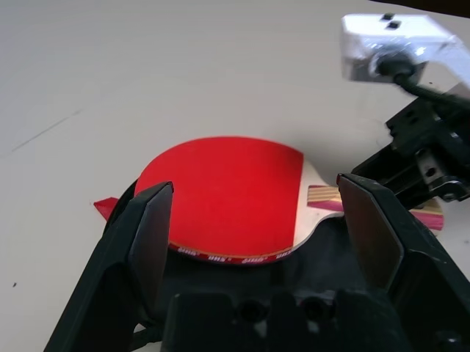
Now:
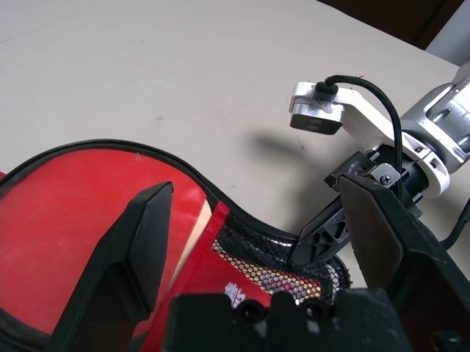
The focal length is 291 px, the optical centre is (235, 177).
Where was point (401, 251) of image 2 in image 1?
on the gripper
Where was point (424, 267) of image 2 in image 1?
on the gripper
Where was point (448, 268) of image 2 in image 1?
on the gripper
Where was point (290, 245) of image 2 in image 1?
hidden
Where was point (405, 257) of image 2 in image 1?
on the gripper
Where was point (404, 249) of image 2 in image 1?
on the gripper
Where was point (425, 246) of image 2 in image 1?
on the gripper
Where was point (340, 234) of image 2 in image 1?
hidden
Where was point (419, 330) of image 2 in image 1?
on the gripper
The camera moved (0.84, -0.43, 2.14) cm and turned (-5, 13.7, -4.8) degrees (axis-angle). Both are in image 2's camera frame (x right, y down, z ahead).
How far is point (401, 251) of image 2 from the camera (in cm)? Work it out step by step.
Same point in image 1: it moves with the camera, so can't triangulate
Estimated depth ≈ 7.5 cm
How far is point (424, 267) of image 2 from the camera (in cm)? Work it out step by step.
Same point in image 1: it moves with the camera, so can't triangulate
Estimated depth ≈ 7.3 cm
